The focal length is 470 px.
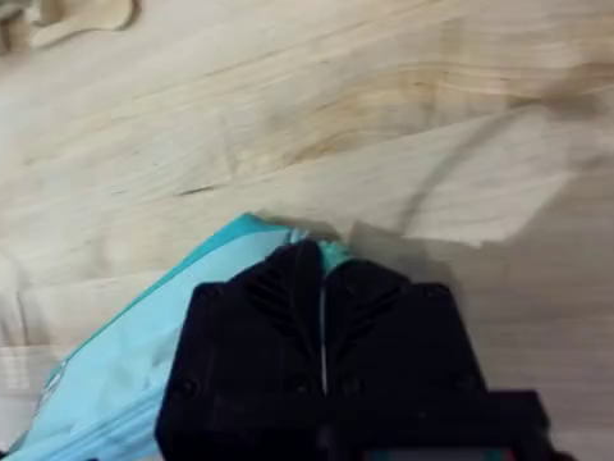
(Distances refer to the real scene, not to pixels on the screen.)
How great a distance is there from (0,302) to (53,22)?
0.754 feet

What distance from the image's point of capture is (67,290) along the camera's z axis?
13.90 inches

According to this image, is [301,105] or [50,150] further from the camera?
[50,150]

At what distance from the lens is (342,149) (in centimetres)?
23.8

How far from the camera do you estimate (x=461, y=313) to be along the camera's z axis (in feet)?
0.709

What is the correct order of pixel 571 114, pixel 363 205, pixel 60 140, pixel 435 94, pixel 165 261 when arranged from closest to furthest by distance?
pixel 571 114 < pixel 435 94 < pixel 363 205 < pixel 165 261 < pixel 60 140

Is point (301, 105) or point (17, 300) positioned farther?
point (17, 300)

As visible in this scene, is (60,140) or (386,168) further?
(60,140)

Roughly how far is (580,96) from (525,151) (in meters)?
0.029

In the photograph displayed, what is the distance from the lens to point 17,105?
14.32 inches

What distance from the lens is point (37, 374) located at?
381mm

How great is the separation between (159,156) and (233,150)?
5.8cm

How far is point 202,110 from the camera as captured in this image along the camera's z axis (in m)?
0.279

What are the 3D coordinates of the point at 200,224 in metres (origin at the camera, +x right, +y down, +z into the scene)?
(-0.065, -0.004, 0.286)

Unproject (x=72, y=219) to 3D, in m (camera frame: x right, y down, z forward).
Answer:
(-0.170, -0.008, 0.344)

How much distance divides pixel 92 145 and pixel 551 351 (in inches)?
12.00

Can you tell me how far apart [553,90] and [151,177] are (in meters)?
0.232

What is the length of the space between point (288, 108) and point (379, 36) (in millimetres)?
59

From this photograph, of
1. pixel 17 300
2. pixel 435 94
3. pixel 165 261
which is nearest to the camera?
pixel 435 94

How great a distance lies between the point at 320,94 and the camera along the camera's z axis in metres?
0.241

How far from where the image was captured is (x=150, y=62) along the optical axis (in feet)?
0.969

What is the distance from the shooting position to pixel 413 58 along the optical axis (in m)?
0.216

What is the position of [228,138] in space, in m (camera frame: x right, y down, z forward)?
(-0.045, -0.053, 0.271)
